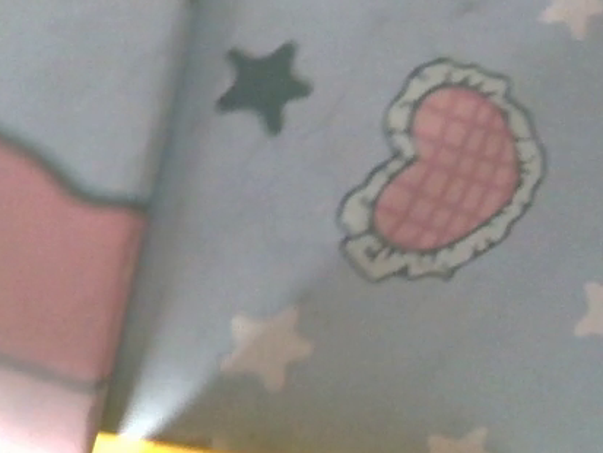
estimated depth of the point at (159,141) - 4.3 centimeters
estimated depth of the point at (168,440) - 5.1 centimeters
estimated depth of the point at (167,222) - 4.5 centimeters
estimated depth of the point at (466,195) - 4.8 centimeters
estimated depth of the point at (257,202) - 4.6 centimeters
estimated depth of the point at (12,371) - 4.5 centimeters
